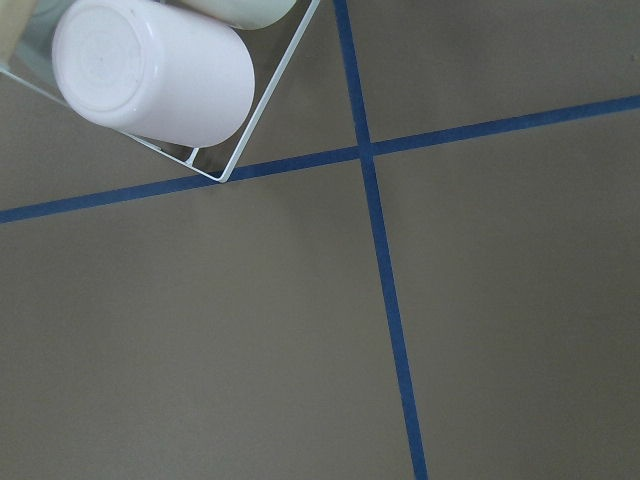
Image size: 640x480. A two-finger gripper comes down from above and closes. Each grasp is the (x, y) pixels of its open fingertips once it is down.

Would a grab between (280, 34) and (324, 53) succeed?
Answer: No

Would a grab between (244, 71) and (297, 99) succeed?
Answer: Yes

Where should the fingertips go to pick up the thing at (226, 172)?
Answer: [[243, 92], [278, 109]]

